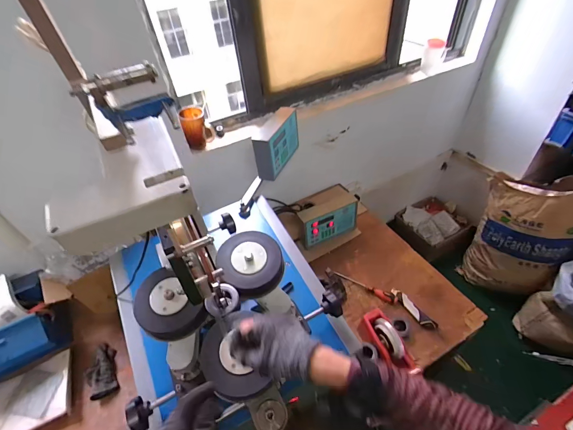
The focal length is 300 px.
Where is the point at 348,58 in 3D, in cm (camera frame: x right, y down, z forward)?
(23.2, -58.3, 111.8)

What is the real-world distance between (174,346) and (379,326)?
531 millimetres

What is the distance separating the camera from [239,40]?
929 mm

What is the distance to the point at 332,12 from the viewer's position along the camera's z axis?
0.974 metres

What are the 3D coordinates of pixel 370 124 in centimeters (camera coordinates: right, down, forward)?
(34.2, -37.1, 122.6)

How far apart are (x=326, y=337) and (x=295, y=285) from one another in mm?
157

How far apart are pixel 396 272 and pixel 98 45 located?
1.100 metres

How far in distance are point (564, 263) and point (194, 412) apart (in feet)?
5.141

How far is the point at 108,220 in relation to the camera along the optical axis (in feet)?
0.806

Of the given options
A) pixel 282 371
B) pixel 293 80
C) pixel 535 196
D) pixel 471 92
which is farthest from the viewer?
pixel 471 92

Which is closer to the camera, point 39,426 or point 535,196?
point 39,426

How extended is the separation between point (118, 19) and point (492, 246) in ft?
5.589

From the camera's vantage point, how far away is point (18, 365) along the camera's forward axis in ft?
2.773

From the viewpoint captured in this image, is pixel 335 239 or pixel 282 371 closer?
pixel 282 371

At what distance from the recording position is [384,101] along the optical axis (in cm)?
121.4

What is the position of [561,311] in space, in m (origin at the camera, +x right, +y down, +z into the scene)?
(1.139, 0.399, 1.244)

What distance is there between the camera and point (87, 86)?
198 mm

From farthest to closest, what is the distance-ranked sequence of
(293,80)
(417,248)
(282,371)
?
1. (417,248)
2. (293,80)
3. (282,371)

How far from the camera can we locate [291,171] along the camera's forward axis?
1.272 metres

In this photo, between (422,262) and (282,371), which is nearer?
(282,371)

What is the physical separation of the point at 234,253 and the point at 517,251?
1390mm

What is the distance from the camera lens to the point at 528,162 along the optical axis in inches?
52.87

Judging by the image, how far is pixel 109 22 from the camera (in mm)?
721
